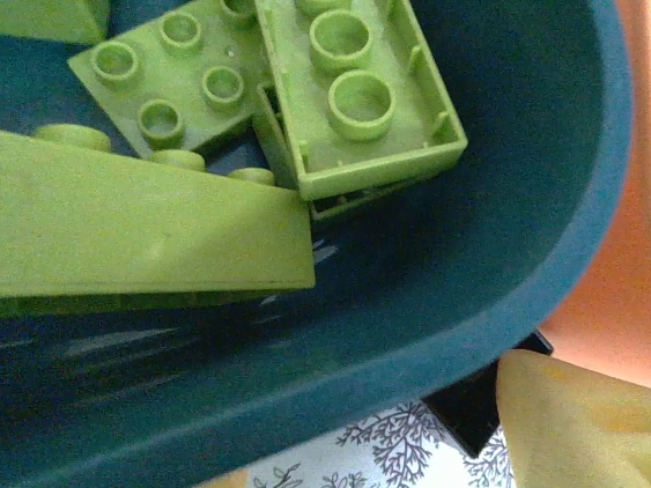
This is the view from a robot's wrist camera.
**wrist cam: the lime green lego at x=369, y=118 above or below the jaws' center line, how far**
up 5.0 centimeters

**Relative to my fingertips, how far to the side is the lime green lego at x=369, y=118?**
left 0.2 centimeters

**how far till the fingertips are even with the lime green lego at x=369, y=118**
approximately 1.8 centimeters

